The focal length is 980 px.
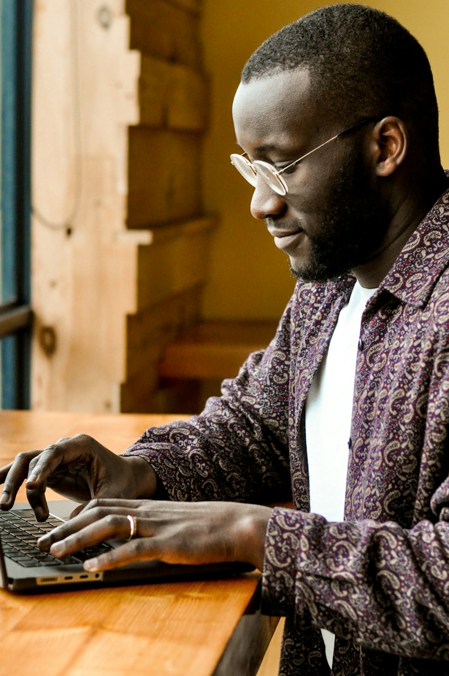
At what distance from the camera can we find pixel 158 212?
113 inches

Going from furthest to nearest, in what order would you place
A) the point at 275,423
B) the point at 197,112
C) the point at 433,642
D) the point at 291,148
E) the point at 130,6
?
the point at 197,112 → the point at 130,6 → the point at 275,423 → the point at 291,148 → the point at 433,642

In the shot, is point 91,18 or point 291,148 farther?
point 91,18

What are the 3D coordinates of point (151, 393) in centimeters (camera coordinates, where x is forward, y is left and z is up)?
(293, 22, -16)

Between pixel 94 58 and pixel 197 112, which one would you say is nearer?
pixel 94 58

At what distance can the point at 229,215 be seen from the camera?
332 cm

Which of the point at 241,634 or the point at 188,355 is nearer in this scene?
the point at 241,634

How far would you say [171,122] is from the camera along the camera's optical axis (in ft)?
9.42

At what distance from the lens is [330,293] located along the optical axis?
1.41 meters

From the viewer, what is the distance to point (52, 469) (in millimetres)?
1188

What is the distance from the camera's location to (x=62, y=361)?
2752mm

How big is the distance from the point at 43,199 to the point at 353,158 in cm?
163

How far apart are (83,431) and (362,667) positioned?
0.78 m

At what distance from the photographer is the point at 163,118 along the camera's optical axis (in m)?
2.80

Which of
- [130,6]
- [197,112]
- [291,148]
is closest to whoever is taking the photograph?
[291,148]

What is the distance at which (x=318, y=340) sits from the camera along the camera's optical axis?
54.4 inches

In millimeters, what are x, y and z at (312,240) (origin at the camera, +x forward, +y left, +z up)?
(1229, -111, 122)

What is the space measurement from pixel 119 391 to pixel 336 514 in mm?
1448

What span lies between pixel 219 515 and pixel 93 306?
1715 millimetres

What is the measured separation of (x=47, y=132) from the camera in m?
2.65

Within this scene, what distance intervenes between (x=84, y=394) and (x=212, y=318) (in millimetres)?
788

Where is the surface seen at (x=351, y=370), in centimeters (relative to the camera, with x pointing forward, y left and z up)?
(130, -17, -4)

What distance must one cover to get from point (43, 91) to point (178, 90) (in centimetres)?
44
